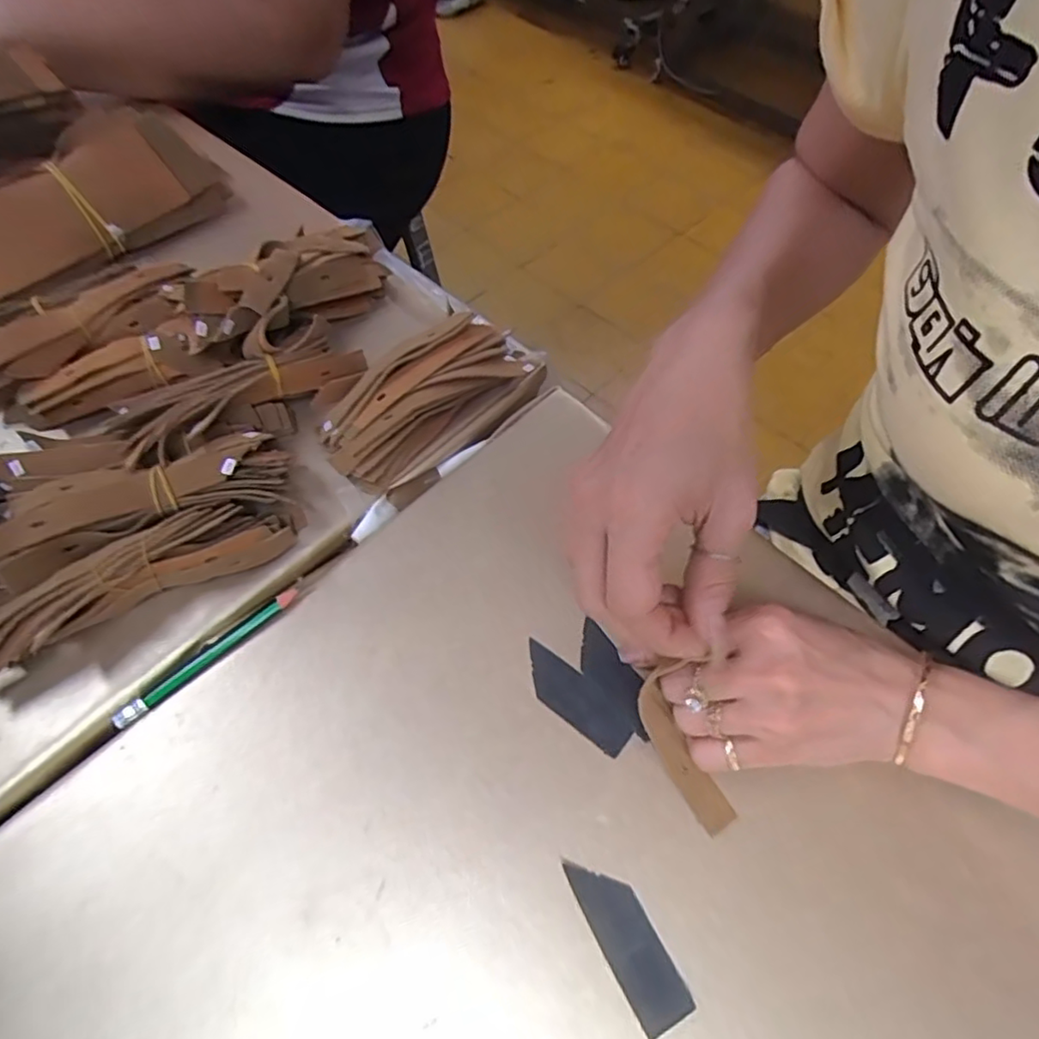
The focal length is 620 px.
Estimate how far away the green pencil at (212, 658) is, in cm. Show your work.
Edge pixels: (113, 727), (299, 591)
True size parallel to the image plane ≈ 11.4 cm
Size in the image = √((299 − 113)² + (727 − 591)²) = 230 px
Depth = focal length × true size / size in the image = 620 × 11.4 / 230 = 30.7 cm
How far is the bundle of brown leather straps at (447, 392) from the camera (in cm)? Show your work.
Edge pixels: (331, 465), (523, 349)
True size parallel to the image plane ≈ 13.6 cm
Size in the image = √((523 − 331)² + (465 − 349)²) = 224 px
Depth = focal length × true size / size in the image = 620 × 13.6 / 224 = 37.6 cm
